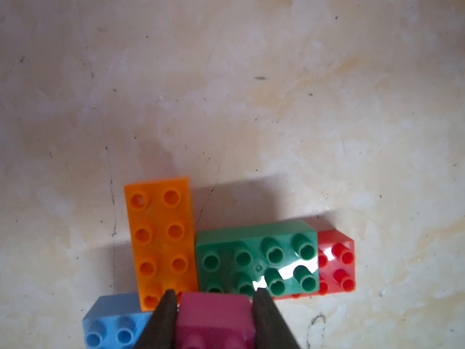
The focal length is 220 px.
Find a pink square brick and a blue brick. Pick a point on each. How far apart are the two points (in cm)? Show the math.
Pink square brick: at (214, 325), depth ≈ 7.5 cm
Blue brick: at (108, 335), depth ≈ 11.5 cm
Offset across the image ≈ 6.4 cm
Depth offset = 11.5 - 7.5 = 4.0 cm
Distance = √(offset across the image² + depth offset²) = √(6.4² + 4.0²) = 7.5 cm
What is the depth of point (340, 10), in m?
0.135
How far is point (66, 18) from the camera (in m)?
0.132
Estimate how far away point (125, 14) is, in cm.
13.2
